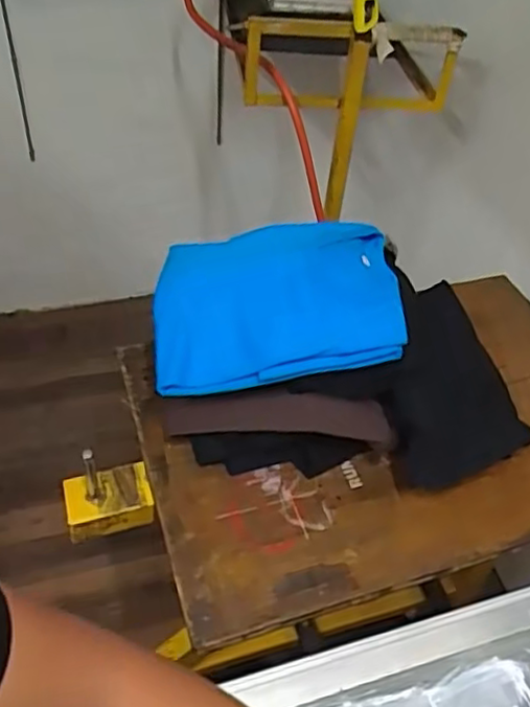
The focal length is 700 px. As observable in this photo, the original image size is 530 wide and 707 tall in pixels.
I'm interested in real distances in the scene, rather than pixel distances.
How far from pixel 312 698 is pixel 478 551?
24.6 centimetres

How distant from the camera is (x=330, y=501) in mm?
781

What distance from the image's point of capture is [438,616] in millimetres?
666

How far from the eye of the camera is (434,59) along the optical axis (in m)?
1.529

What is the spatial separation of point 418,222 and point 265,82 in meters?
0.487

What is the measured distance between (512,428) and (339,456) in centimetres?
21.1

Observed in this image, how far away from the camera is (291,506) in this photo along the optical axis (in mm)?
772

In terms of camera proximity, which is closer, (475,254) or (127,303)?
(475,254)

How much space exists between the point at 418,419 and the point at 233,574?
24.9cm

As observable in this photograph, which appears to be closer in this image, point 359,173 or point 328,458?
point 328,458

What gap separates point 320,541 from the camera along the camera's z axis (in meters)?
0.744

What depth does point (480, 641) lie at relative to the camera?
2.146 ft

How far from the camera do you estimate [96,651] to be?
0.372 m

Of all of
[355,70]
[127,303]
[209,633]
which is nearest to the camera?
[209,633]

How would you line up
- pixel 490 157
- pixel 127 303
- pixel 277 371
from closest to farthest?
pixel 277 371 → pixel 490 157 → pixel 127 303

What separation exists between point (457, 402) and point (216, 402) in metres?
0.273

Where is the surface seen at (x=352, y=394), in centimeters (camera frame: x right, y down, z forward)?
(9.5, 4.4, 75.7)

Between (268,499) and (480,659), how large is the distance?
10.19 inches

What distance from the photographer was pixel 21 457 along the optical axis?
1.870 meters

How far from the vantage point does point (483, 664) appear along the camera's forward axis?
66.3cm

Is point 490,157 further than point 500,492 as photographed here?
Yes

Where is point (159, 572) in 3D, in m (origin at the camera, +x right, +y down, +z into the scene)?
(-0.242, 0.501, 1.640)

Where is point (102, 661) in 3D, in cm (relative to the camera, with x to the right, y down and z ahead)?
(-8.3, 15.8, 37.0)
